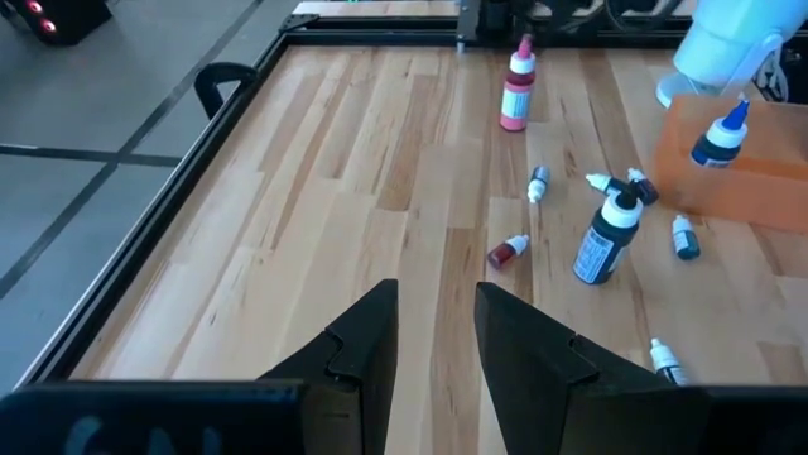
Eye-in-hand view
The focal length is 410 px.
Is the pink bottle at (520, 77) sitting left or right of the blue-capped bottle at (716, 149) in the photo?
left
On screen, must the pink bottle at (520, 77) move down or up to reach the blue-capped bottle at (716, 149)?
down
Compared with 2 inches, is the blue-capped bottle at (716, 149) wider?
nope
